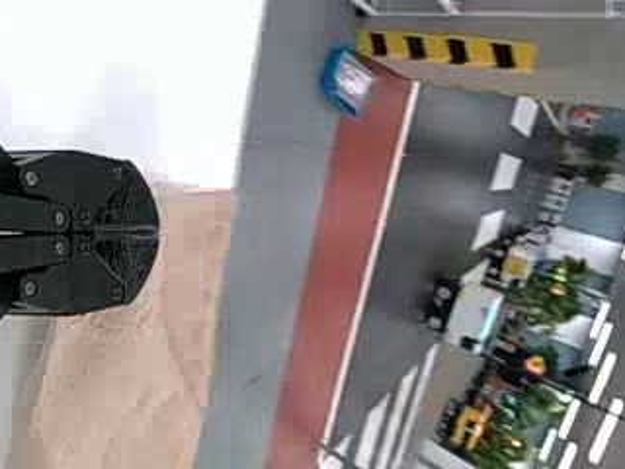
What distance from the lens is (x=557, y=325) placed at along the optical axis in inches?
320.12

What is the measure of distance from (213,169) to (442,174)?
12.386ft

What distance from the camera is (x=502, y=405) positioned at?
11998 millimetres

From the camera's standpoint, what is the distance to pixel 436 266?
4.912 metres

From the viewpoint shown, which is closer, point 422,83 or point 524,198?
point 422,83

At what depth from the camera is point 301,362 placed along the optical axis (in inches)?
104.69

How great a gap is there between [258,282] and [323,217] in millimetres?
552

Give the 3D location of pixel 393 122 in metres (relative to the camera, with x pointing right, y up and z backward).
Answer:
(0.513, 0.715, -2.701)

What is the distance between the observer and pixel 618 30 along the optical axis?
1.484 metres

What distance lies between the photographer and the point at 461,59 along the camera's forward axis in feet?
5.952

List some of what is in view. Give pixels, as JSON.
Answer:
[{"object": "towel", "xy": [131, 380]}]

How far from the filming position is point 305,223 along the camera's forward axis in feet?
7.154

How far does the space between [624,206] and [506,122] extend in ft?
31.042

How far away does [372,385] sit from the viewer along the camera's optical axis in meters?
4.170

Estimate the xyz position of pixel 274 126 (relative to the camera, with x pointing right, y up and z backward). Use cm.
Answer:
(-15.8, 44.5, -173.0)

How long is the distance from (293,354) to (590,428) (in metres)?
8.448

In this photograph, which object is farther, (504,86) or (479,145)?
(479,145)

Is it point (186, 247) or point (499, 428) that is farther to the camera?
point (499, 428)
